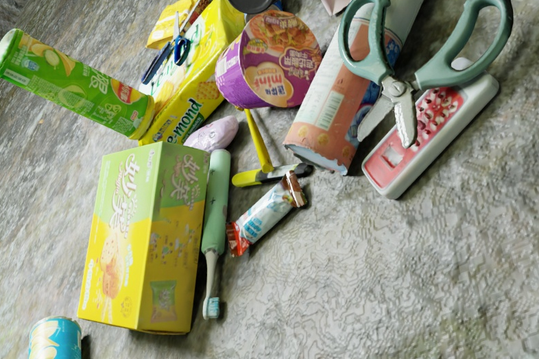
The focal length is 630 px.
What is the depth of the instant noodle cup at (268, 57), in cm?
74.8
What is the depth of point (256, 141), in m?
0.758
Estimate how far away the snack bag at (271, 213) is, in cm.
66.1
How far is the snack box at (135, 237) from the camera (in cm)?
74.8
